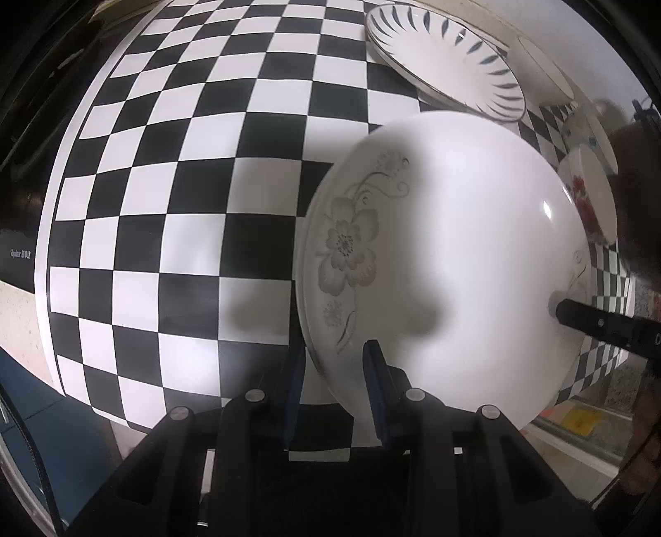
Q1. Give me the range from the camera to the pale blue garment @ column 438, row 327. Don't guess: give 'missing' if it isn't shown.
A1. missing

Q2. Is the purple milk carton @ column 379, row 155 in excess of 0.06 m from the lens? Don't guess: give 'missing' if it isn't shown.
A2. missing

Q3. how far the checkered cloth @ column 165, row 207 from the spot at pixel column 232, row 343
Don't guess: give 'missing' if it isn't shown.
A3. about 0.098 m

